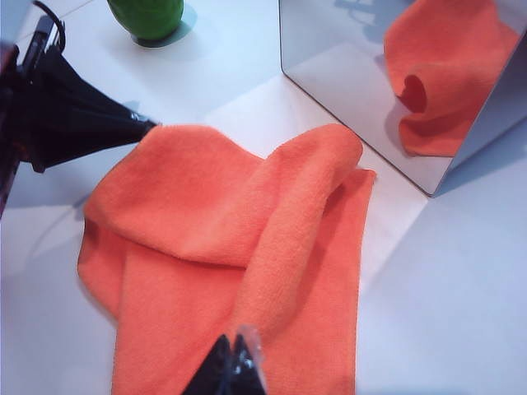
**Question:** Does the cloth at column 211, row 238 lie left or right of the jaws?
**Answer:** left

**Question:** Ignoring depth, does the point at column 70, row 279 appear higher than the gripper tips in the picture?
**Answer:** yes

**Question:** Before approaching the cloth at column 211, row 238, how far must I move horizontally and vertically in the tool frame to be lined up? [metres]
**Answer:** left: 0.035 m, down: 0.084 m

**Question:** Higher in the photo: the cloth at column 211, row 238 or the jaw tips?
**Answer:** the cloth at column 211, row 238

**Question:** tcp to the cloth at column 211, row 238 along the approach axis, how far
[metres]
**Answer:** about 0.150 m

